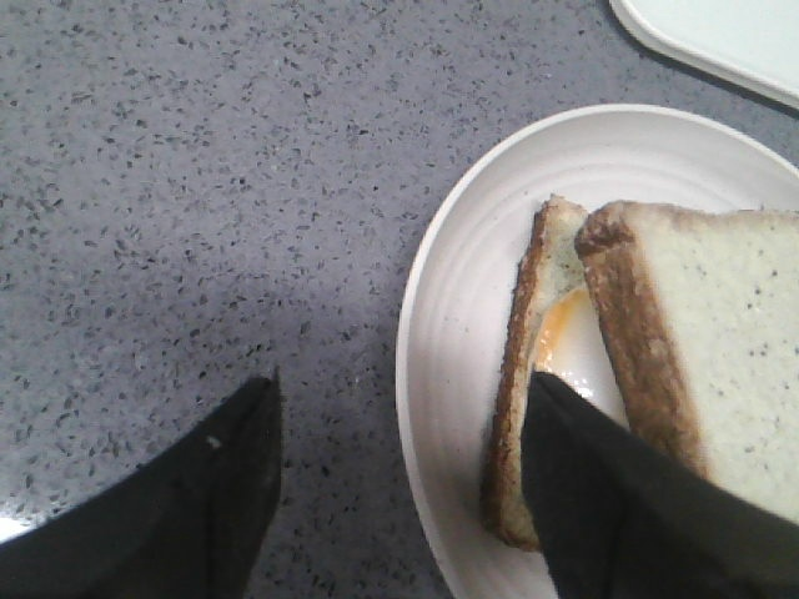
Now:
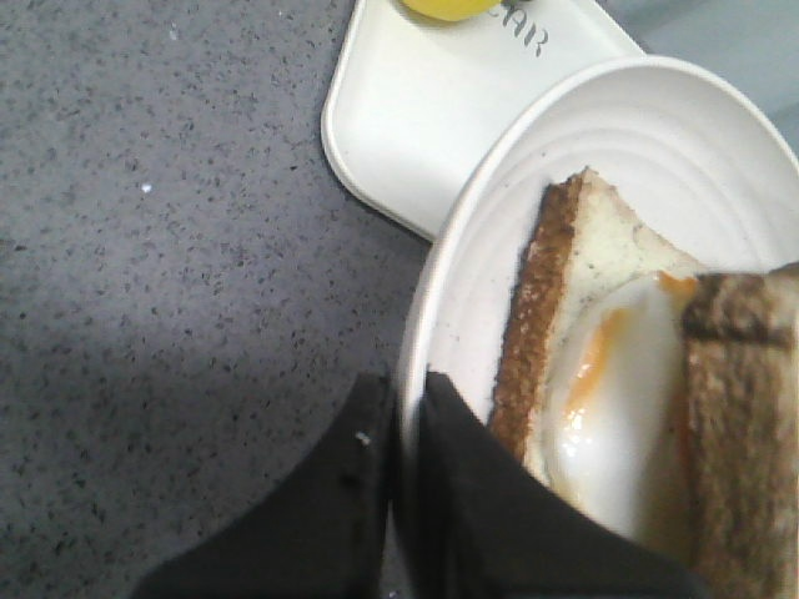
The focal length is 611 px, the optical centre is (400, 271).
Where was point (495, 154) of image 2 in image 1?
moved
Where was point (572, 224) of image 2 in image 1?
moved
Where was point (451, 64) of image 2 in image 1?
out of view
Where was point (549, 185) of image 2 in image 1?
moved
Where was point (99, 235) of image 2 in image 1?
[422, 113]
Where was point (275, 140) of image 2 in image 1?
[561, 6]
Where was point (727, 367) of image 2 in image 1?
moved
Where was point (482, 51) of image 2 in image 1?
out of view
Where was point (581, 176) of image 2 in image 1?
moved
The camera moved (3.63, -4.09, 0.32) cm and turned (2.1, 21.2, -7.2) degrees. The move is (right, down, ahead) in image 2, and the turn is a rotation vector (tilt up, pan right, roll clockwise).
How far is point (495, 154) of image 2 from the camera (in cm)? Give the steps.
Match in image 1: it moved, so can't triangulate
Depth by eye ≈ 13.2 cm
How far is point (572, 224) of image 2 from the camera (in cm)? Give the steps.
Match in image 1: it moved, so can't triangulate
Depth by eye ≈ 16.1 cm
